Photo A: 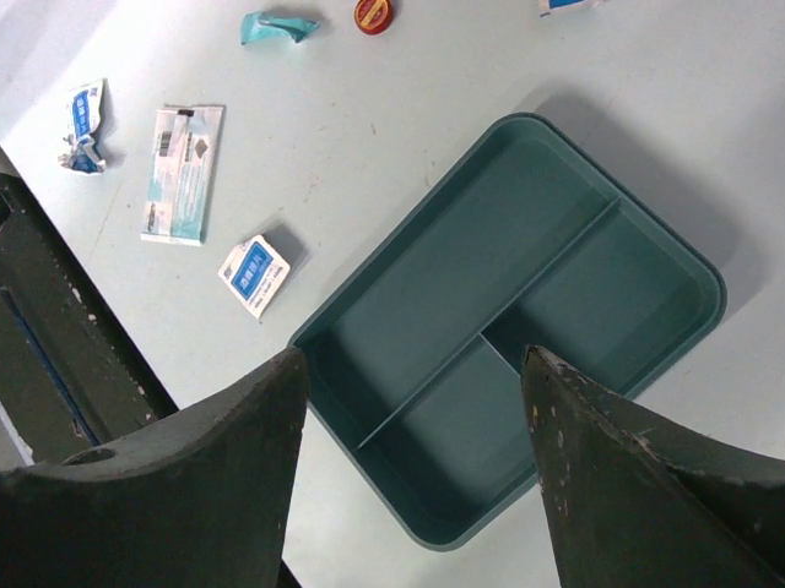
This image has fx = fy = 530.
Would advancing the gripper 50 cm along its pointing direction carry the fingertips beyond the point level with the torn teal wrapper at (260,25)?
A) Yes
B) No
A)
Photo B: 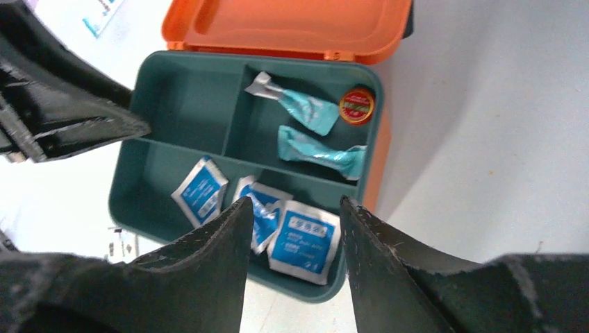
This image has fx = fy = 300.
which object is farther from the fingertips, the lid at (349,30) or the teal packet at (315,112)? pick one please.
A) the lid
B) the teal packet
A)
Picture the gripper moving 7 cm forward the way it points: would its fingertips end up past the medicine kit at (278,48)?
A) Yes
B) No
B)
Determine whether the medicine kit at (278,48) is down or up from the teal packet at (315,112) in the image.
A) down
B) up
B)
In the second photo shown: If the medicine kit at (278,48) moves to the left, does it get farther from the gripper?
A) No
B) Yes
B)
